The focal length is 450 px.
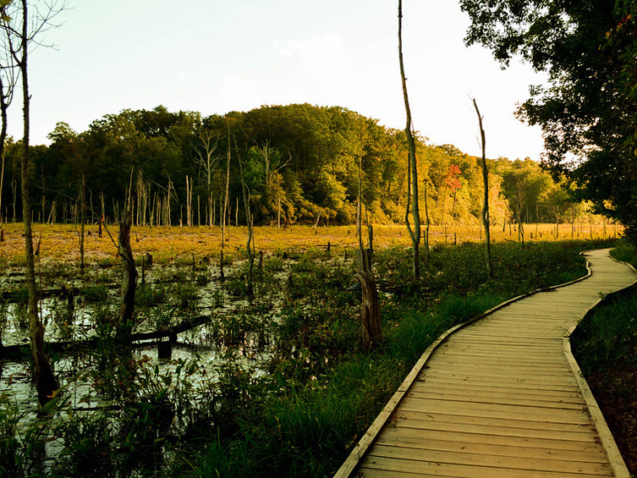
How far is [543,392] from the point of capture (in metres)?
5.30

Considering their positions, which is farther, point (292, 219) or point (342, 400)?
point (292, 219)

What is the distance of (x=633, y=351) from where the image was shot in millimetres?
6756

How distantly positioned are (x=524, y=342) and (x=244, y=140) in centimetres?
5771

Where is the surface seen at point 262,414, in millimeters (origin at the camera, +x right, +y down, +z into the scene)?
(-649, 2044, 5349)

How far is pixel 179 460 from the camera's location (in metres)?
4.85

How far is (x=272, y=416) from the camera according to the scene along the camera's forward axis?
16.4 ft

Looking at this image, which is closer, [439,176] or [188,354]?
[188,354]

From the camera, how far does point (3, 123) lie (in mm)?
6554

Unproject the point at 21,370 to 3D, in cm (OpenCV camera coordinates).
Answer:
(-475, 211, 746)

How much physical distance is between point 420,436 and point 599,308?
302 inches

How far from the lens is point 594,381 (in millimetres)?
6005

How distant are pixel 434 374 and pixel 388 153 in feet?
216

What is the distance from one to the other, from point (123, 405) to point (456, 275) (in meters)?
12.5

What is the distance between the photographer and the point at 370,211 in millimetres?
67489

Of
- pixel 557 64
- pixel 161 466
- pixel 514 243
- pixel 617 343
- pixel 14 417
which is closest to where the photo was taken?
pixel 161 466

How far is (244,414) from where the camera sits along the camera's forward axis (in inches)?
221

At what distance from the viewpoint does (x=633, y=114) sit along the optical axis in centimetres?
562

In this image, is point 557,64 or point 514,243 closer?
point 557,64

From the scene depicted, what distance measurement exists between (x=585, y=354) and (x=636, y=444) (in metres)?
2.72

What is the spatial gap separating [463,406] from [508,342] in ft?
9.83

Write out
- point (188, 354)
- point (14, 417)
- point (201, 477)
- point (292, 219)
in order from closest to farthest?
1. point (201, 477)
2. point (14, 417)
3. point (188, 354)
4. point (292, 219)

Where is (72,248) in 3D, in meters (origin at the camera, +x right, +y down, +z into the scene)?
(-13.95, 0.52, 26.23)
